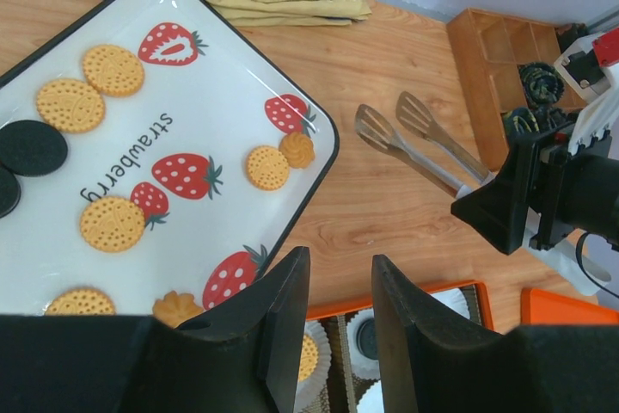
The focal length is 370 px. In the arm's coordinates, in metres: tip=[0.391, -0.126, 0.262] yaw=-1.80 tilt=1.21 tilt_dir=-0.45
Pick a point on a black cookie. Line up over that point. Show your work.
Black cookie: pixel (31, 145)
Spot straight below the gripper: (211, 286)
Gap right in the picture ≈ -0.156 m
Gap up in the picture ≈ 0.101 m
Picture right, in the arm's axes = (cos(yaw), sin(yaw)) = (cos(-1.80), sin(-1.80)) = (-0.227, -0.974)
Picture up, in the arm's axes = (-sin(yaw), cos(yaw)) = (0.974, -0.227)
Move = gap right × picture right + gap up × picture up = -0.156 × (-0.227, -0.974) + 0.101 × (0.974, -0.227) = (0.134, 0.129) m
New position = tip + move = (0.391, -0.126) + (0.134, 0.129) = (0.525, 0.003) m
Distance to move = √(0.134² + 0.129²) = 0.186 m
Lined up to begin with (within 0.02 m)? 0.186 ≥ 0.02, so no
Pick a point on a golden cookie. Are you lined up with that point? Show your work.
Golden cookie: pixel (71, 107)
Spot straight below the gripper: (211, 286)
Gap right in the picture ≈ -0.137 m
Gap up in the picture ≈ 0.143 m
Picture right, in the arm's axes = (cos(yaw), sin(yaw)) = (cos(-1.80), sin(-1.80)) = (-0.227, -0.974)
Picture up, in the arm's axes = (-sin(yaw), cos(yaw)) = (0.974, -0.227)
Move = gap right × picture right + gap up × picture up = -0.137 × (-0.227, -0.974) + 0.143 × (0.974, -0.227) = (0.170, 0.101) m
New position = tip + move = (0.391, -0.126) + (0.170, 0.101) = (0.561, -0.025) m
Distance to move = √(0.170² + 0.101²) = 0.198 m
Lined up (within 0.02 m)? 0.198 ≥ 0.02, so no
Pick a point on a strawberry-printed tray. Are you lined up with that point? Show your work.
Strawberry-printed tray: pixel (162, 155)
Spot straight below the gripper: (211, 286)
Gap right in the picture ≈ -0.061 m
Gap up in the picture ≈ 0.120 m
Picture right, in the arm's axes = (cos(yaw), sin(yaw)) = (cos(-1.80), sin(-1.80)) = (-0.227, -0.974)
Picture up, in the arm's axes = (-sin(yaw), cos(yaw)) = (0.974, -0.227)
Move = gap right × picture right + gap up × picture up = -0.061 × (-0.227, -0.974) + 0.120 × (0.974, -0.227) = (0.131, 0.032) m
New position = tip + move = (0.391, -0.126) + (0.131, 0.032) = (0.522, -0.094) m
Distance to move = √(0.131² + 0.032²) = 0.135 m
Lined up (within 0.02 m)? 0.135 ≥ 0.02, so no
